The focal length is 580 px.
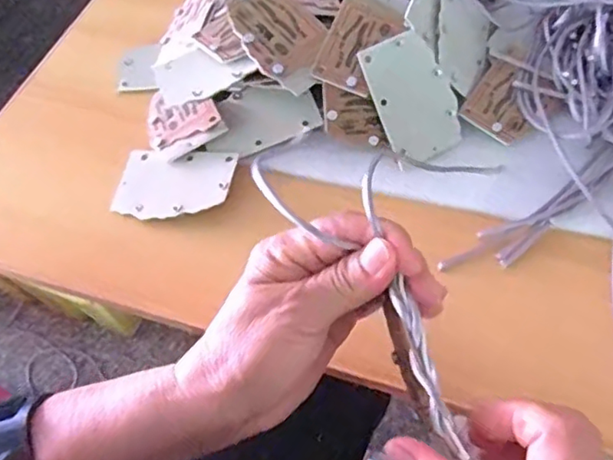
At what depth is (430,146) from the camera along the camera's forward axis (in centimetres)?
41.0

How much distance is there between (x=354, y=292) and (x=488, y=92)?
233 millimetres

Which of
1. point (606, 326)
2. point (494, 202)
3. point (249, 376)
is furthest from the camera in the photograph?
point (494, 202)

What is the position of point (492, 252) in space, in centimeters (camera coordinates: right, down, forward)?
(11.9, 1.4, 37.3)

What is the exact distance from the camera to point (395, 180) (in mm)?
401

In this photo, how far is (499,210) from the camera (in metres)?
0.385

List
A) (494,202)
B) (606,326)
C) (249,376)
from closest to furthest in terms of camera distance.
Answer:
1. (249,376)
2. (606,326)
3. (494,202)

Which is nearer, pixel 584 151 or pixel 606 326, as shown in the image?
pixel 606 326

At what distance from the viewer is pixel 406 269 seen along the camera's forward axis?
10.15 inches

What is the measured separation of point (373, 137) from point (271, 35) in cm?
10.0

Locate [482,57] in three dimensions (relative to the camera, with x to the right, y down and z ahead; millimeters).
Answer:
(132, -129, 437)

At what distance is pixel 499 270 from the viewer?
36.7 centimetres

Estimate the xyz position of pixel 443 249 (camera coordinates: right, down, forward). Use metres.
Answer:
(0.088, 0.012, 0.374)

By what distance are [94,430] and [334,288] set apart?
0.417ft

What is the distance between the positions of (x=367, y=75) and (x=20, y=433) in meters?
0.288

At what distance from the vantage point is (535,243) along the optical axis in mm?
371

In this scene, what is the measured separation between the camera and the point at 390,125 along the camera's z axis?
402mm

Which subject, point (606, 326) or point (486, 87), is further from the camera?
point (486, 87)

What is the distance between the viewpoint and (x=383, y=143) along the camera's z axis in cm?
40.7

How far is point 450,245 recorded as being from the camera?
375 mm

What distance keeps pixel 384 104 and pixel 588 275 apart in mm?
170

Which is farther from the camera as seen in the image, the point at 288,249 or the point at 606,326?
the point at 606,326

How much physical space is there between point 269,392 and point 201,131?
220 mm
